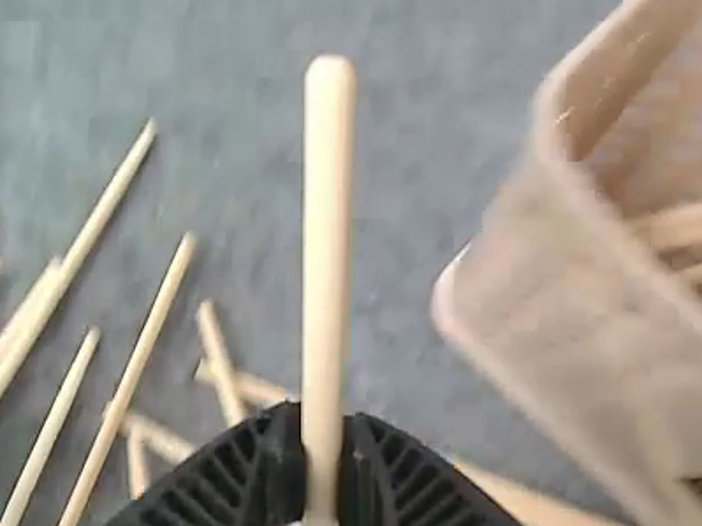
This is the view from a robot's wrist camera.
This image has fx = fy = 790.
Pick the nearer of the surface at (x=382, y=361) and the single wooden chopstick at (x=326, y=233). The single wooden chopstick at (x=326, y=233).
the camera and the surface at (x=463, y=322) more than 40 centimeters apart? No.
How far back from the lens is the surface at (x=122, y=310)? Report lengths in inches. Roughly 12 inches.
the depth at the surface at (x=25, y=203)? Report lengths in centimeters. Roughly 31 centimeters.
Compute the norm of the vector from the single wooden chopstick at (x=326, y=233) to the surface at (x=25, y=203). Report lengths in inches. Roughly 9 inches.
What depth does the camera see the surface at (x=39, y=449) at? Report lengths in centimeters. Roughly 28 centimeters.
